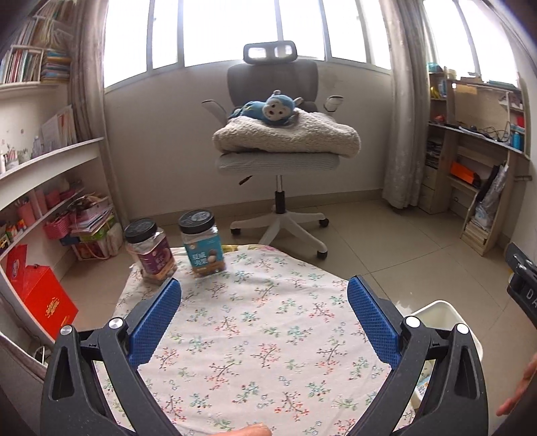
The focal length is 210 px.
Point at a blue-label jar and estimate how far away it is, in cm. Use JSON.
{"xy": [200, 236], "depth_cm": 48.0}
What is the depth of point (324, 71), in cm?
107.7
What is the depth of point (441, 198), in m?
1.200
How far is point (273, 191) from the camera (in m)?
1.425
